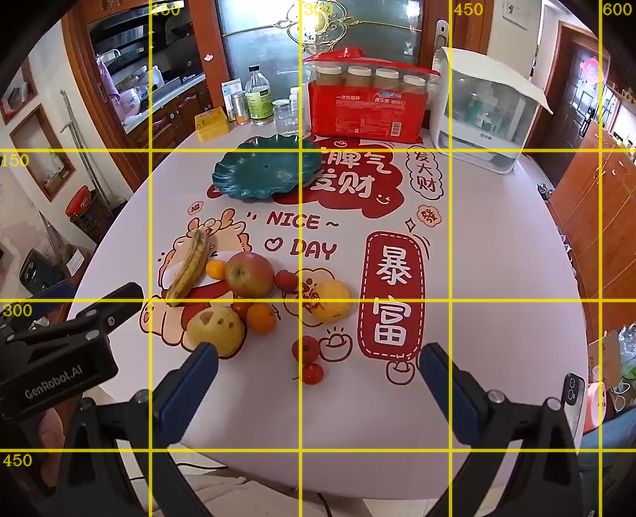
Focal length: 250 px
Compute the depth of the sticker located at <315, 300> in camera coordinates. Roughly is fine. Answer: About 12in from the camera.
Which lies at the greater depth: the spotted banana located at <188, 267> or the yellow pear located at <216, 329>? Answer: The spotted banana is deeper.
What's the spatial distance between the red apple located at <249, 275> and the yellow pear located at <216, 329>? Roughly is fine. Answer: Roughly 3in.
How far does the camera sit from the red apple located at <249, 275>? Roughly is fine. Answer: Looks like 12in.
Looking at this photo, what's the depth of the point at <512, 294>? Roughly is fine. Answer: It's about 13in away.
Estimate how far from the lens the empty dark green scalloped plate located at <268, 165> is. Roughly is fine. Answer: The empty dark green scalloped plate located at <268, 165> sits about 20in away.
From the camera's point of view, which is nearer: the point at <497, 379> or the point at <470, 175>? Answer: The point at <497, 379> sits closer.
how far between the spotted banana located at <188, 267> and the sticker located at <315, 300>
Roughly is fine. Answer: They're about 8in apart.
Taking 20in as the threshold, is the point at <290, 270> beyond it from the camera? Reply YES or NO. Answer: NO
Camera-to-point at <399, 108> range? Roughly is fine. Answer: About 18in.
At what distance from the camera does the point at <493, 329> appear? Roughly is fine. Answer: 12in.
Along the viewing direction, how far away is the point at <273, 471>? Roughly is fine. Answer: I'd say 9in.
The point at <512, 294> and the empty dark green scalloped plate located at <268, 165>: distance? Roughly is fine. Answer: Roughly 22in.
